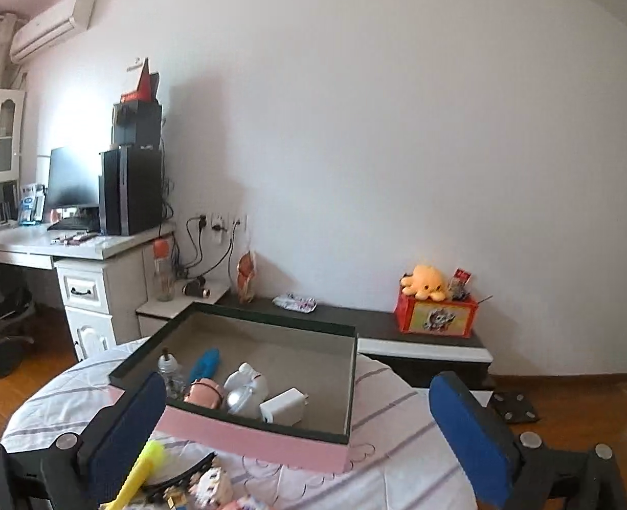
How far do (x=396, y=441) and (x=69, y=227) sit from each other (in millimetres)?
1679

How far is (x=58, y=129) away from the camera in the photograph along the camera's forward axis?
1.389 m

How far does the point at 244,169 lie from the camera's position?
135.4cm

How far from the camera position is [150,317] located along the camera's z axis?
3.739ft

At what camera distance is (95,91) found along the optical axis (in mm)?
1322

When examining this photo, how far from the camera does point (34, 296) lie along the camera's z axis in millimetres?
1711

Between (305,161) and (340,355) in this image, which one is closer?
(340,355)

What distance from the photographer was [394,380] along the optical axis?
42.4cm

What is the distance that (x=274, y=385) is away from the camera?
15.56 inches

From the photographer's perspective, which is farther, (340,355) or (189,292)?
(189,292)

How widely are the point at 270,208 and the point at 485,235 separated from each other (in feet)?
3.264

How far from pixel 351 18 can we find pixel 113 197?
4.300 ft

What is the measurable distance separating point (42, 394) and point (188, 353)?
0.799 feet

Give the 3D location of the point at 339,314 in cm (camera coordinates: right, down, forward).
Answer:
(11.3, 25.7, 135.3)

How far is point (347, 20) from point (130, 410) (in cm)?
158.8

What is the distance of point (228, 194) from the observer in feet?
4.539

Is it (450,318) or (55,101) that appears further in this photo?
(55,101)

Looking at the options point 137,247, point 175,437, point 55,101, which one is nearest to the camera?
point 175,437

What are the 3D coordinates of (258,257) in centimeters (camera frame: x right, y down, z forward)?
(-25.2, 1.2, 143.5)

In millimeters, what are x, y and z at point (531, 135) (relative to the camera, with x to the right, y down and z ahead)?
(1057, -604, 1185)

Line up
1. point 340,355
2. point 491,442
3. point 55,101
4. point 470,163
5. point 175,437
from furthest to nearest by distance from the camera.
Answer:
1. point 55,101
2. point 470,163
3. point 340,355
4. point 175,437
5. point 491,442

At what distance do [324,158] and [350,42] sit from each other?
577 mm

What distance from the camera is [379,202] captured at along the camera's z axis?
1332 mm
